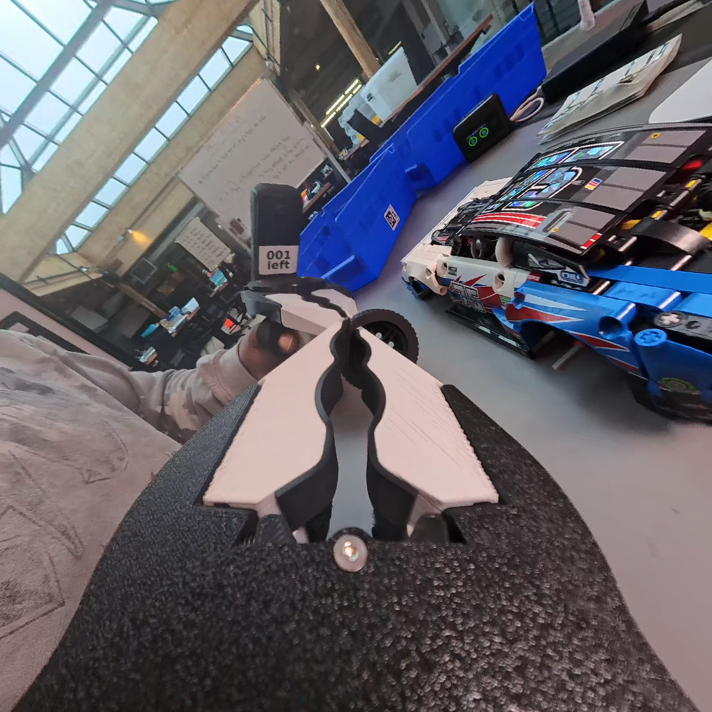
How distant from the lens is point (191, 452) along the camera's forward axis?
74 mm

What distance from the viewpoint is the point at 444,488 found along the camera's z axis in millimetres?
66

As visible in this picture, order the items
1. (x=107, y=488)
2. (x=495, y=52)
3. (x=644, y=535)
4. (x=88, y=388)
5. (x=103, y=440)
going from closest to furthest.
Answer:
(x=644, y=535) → (x=107, y=488) → (x=103, y=440) → (x=88, y=388) → (x=495, y=52)

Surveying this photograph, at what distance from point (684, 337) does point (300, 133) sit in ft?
8.711

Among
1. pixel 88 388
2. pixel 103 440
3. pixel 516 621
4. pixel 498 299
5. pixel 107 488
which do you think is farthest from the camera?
pixel 88 388

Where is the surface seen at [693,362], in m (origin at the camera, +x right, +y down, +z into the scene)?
(0.101, 0.002, 0.093)

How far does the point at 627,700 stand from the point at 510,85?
0.739 m

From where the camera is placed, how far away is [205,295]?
14.912ft

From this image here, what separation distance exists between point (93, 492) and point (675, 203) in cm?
36.8

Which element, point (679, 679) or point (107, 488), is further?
point (107, 488)

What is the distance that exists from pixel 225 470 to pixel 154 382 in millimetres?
380

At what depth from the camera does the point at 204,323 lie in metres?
4.554

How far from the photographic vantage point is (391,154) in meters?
0.545

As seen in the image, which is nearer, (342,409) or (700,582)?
(700,582)

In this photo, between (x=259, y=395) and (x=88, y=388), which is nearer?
(x=259, y=395)

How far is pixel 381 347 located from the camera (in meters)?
0.113

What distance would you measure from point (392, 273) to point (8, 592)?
0.428m

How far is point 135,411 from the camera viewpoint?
0.351 m

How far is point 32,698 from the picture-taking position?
0.132 feet

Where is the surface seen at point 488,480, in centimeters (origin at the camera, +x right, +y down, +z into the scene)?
(2.9, 2.8, 6.8)

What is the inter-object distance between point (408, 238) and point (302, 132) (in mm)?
2256

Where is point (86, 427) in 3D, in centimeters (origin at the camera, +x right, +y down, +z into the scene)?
(-22.9, 6.1, 25.8)

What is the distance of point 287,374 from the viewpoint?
0.099m
